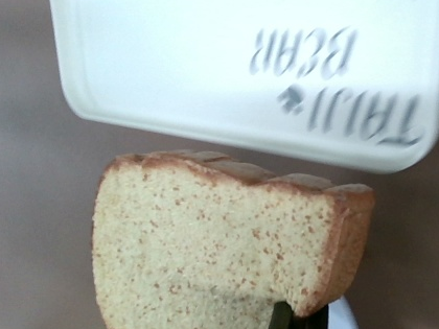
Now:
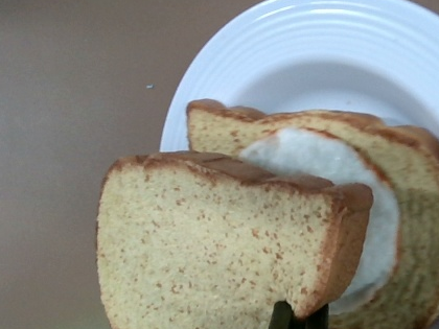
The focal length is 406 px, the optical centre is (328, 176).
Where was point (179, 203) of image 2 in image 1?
moved
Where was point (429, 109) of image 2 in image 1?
hidden
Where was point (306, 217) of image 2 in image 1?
moved
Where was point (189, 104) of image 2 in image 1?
hidden
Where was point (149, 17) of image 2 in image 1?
hidden
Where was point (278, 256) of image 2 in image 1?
moved
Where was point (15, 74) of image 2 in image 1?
[36, 178]
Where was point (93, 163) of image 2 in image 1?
hidden
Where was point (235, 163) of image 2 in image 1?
moved
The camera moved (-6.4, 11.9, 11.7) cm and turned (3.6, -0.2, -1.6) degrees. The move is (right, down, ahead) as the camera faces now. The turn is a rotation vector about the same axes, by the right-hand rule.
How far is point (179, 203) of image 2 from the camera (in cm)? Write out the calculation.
Match in image 1: it moved, so can't triangulate
Depth by eye ≈ 16.6 cm
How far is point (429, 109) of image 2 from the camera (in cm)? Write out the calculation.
Match in image 1: hidden, so can't triangulate
Depth by eye ≈ 16.6 cm
